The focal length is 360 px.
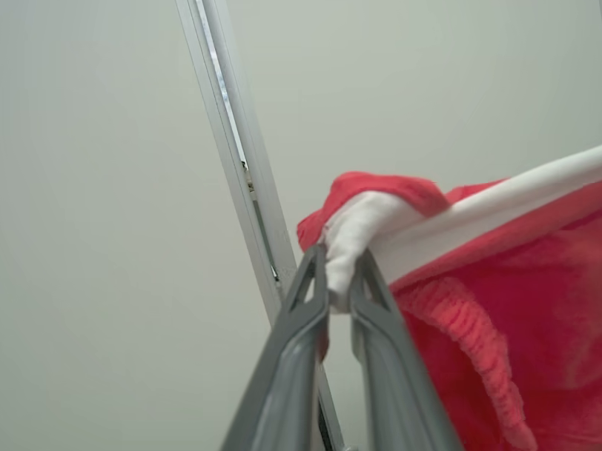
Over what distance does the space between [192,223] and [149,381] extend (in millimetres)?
256

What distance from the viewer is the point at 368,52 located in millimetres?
693

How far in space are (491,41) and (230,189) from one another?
0.691 meters

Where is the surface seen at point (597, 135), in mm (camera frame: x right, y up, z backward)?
(859, 265, -941)

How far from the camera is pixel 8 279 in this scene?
525 millimetres

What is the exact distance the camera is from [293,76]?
647mm

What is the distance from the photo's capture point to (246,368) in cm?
64.3

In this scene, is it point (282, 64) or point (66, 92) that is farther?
point (282, 64)

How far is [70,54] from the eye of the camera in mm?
536

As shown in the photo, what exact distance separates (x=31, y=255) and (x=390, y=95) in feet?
2.136

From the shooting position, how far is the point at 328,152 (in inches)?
26.57

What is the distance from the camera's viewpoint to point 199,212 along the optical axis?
611 mm

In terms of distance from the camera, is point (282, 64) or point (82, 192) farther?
point (282, 64)

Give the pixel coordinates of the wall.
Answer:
(20, 167)

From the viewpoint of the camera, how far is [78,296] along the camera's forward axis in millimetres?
555

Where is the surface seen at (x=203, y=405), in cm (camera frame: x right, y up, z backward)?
(-16.0, -30.0, -61.9)

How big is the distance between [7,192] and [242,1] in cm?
45.1

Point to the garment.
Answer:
(574, 279)
